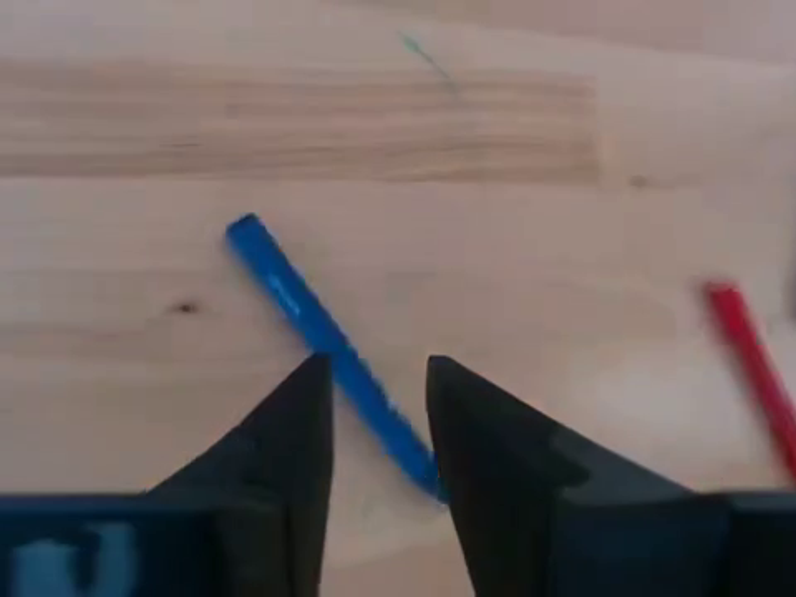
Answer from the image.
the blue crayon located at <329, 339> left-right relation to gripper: Left
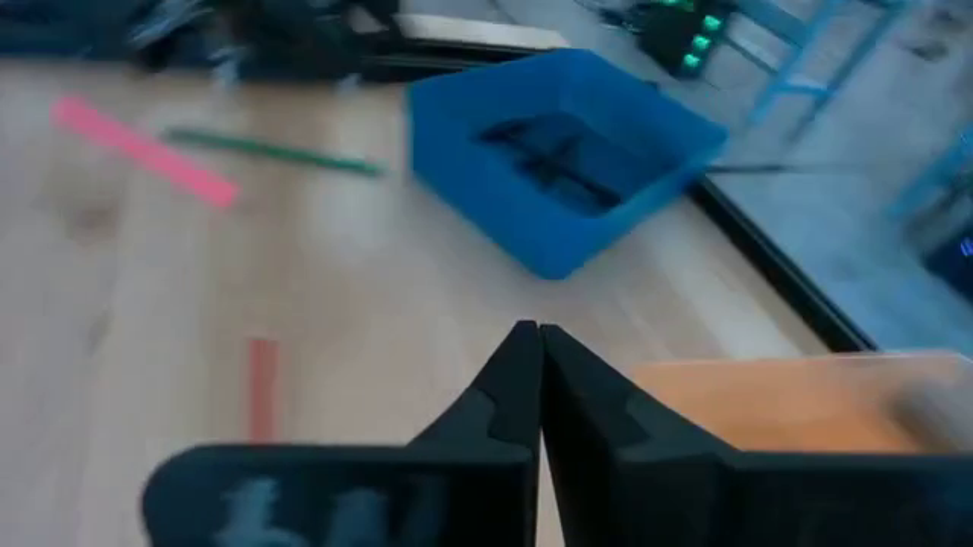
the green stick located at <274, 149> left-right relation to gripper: Left
